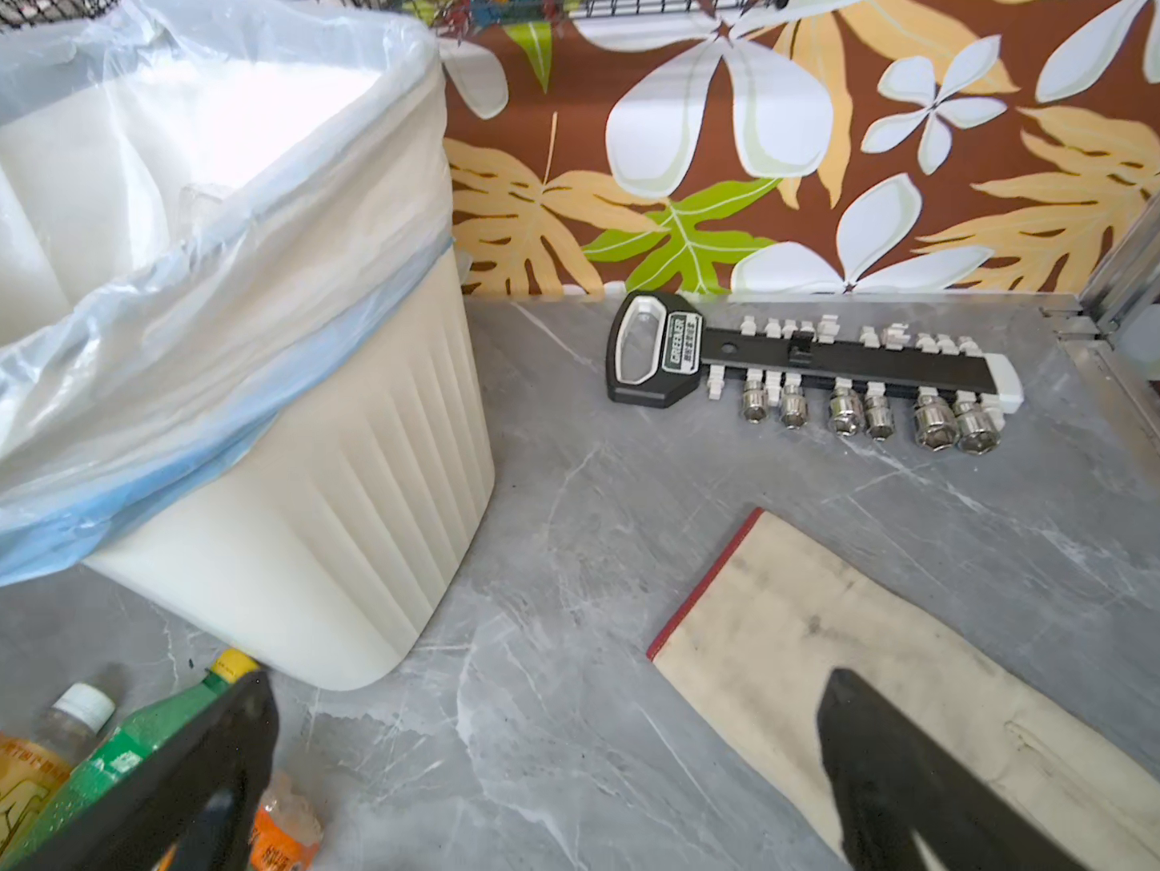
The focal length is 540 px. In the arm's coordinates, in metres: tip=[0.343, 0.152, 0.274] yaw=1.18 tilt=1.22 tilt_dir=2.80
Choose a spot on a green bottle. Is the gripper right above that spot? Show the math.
Green bottle: at (155, 721)
Going straight down, the gripper lands at: (602, 856)
Error right in the picture ≈ -0.246 m
Error up in the picture ≈ 0.057 m
Picture right, in the arm's axes = (cos(yaw), sin(yaw)) = (cos(1.18), sin(1.18)) = (0.381, 0.925)
Picture up, in the arm's axes = (-sin(yaw), cos(yaw)) = (-0.925, 0.381)
Move = error right × picture right + error up × picture up = -0.246 × (0.381, 0.925) + 0.057 × (-0.925, 0.381) = (-0.146, -0.206) m
New position = tip + move = (0.343, 0.152) + (-0.146, -0.206) = (0.197, -0.054) m
Length of the move = √((-0.146)² + (-0.206)²) = 0.252 m
Lined up (within 0.02 m)? 0.252 ≥ 0.02, so no
